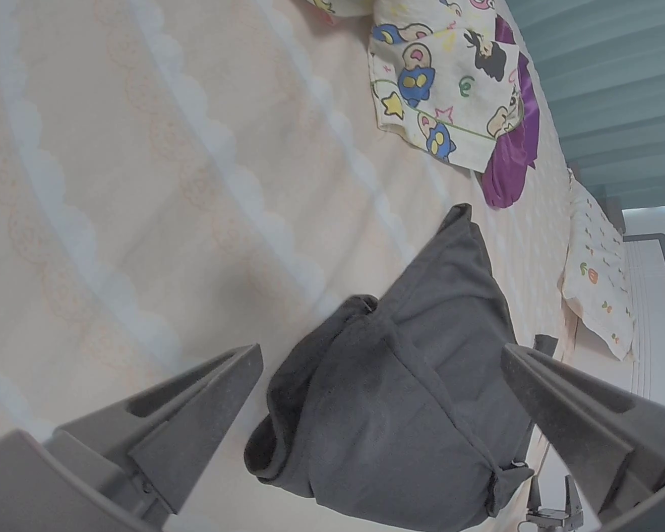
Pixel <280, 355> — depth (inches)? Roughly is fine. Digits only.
6
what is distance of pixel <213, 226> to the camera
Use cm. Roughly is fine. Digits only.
12
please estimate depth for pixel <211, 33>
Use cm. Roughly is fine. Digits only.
11
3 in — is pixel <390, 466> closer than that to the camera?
No
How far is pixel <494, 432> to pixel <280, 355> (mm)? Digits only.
361
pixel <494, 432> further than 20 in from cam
No
